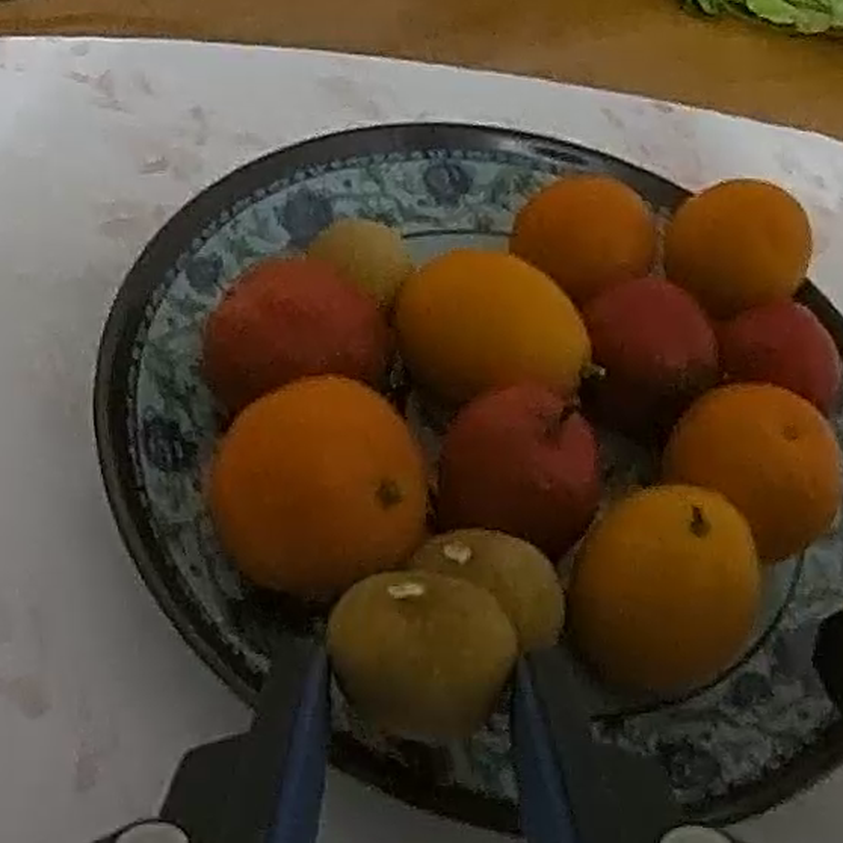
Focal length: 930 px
(1) Would the brown-green fruit @ <360, 250> take up less of the picture if it were relocated to the kiwi-like fruit @ <419, 645>'s position?
Solution: no
(2) Would a student be correct in claiming the camera is closer to the kiwi-like fruit @ <419, 645> than to the brown-green fruit @ <360, 250>?
Solution: yes
